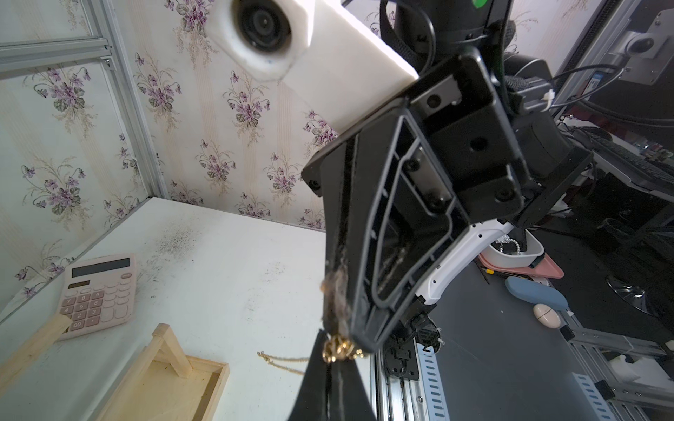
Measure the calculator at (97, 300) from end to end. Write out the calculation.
Actual span: about 15.2 cm
Edges: (90, 259), (102, 329)
Apparent span = sqrt((102 - 90)^2 + (329 - 259)^2) = 71 px
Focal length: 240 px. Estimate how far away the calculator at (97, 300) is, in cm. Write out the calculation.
Depth = focal length * actual span / apparent span = 240 * 15.2 / 71 = 51.4 cm
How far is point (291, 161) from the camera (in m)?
0.706
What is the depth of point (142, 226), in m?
0.654
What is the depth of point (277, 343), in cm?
48.9
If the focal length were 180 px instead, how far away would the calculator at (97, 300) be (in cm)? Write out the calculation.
Depth = focal length * actual span / apparent span = 180 * 15.2 / 71 = 38.5 cm
